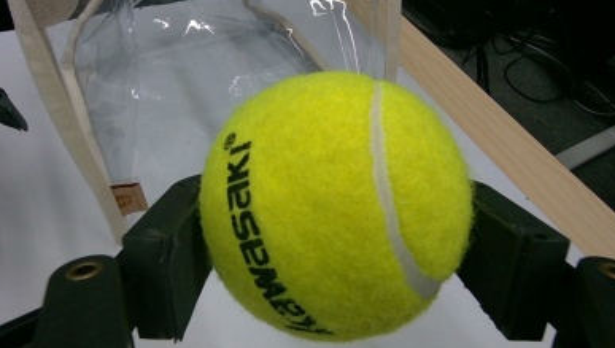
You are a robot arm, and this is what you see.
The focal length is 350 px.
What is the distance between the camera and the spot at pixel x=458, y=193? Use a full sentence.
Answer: The distance between the lens and the spot at pixel x=458, y=193 is 6.6 centimetres.
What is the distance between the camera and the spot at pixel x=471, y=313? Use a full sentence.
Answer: The distance between the lens and the spot at pixel x=471, y=313 is 26.6 centimetres.
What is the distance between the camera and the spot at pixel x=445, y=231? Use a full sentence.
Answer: The distance between the lens and the spot at pixel x=445, y=231 is 6.3 centimetres.
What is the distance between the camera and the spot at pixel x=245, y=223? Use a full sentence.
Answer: The distance between the lens and the spot at pixel x=245, y=223 is 6.4 centimetres.
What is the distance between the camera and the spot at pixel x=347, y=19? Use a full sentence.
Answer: The distance between the lens and the spot at pixel x=347, y=19 is 44.2 centimetres.
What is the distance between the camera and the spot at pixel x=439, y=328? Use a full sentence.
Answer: The distance between the lens and the spot at pixel x=439, y=328 is 25.7 centimetres.
